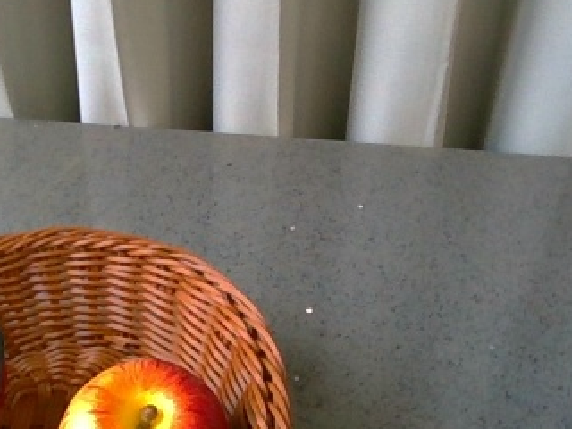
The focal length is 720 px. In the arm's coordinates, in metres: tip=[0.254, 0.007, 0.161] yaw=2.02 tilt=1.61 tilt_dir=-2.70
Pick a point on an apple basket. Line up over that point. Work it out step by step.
Apple basket: at (83, 301)
Going straight down, the gripper lands: below the picture
Gap right in the picture ≈ -0.080 m
Gap up in the picture ≈ 0.257 m
Picture right, in the arm's axes = (cos(yaw), sin(yaw)) = (cos(2.02), sin(2.02)) = (-0.434, 0.901)
Picture up, in the arm's axes = (-sin(yaw), cos(yaw)) = (-0.901, -0.434)
Move = gap right * picture right + gap up * picture up = -0.080 * (-0.434, 0.901) + 0.257 * (-0.901, -0.434) = (-0.197, -0.184) m
Target = tip + move = (0.254, 0.007) + (-0.197, -0.184) = (0.057, -0.177) m
Distance to move = sqrt((-0.197)^2 + (-0.184)^2) = 0.270 m
Lined up already (within 0.02 m)? 0.270 >= 0.02, so no
